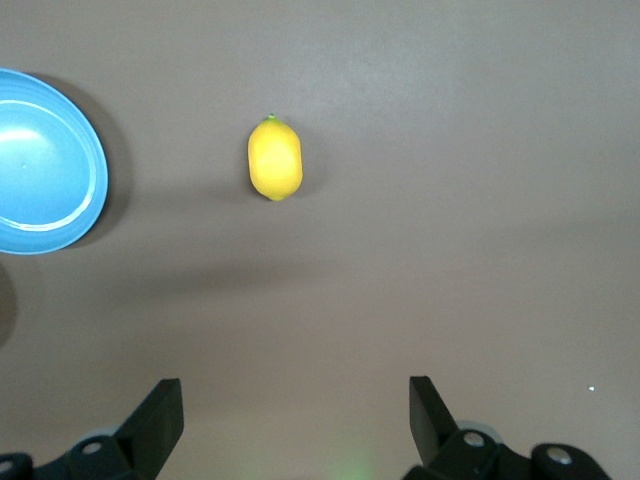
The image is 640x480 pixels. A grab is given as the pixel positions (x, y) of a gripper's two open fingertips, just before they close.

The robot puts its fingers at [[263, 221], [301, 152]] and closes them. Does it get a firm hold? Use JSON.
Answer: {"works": false, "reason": "finger_hits_object"}

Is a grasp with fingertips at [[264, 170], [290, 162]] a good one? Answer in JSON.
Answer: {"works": false, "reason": "too_narrow"}

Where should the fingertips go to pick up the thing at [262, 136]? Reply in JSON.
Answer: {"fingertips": [[240, 160], [310, 156]]}

